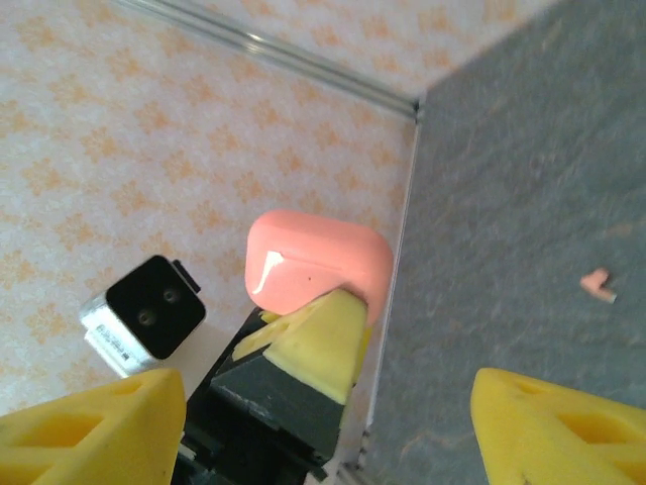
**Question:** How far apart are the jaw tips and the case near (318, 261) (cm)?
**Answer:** approx 6.3 centimeters

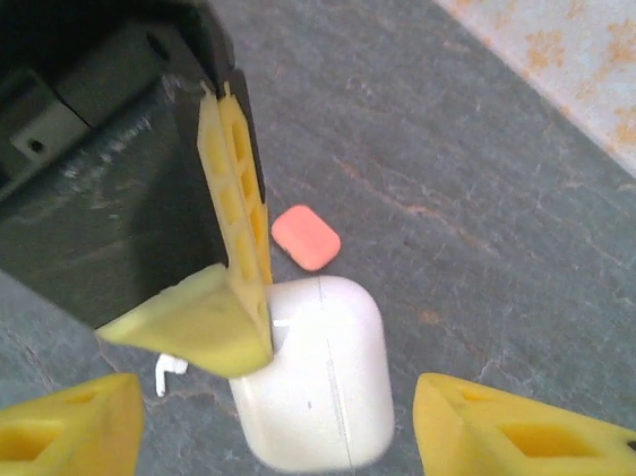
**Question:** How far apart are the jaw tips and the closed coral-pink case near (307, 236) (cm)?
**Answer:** approx 29.7 centimeters

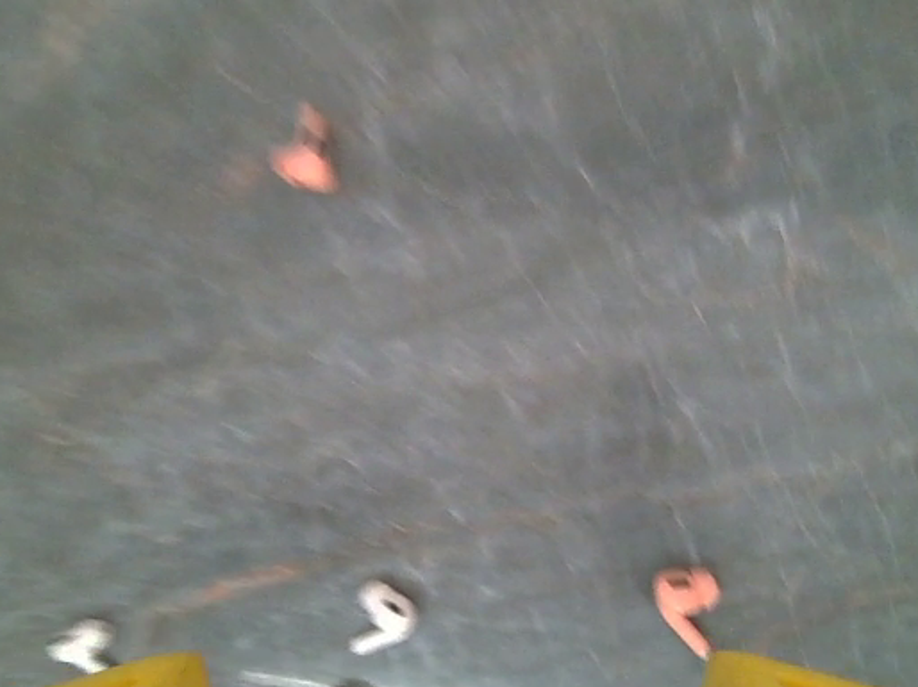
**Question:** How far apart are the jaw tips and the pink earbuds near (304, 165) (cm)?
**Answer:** approx 23.4 centimeters

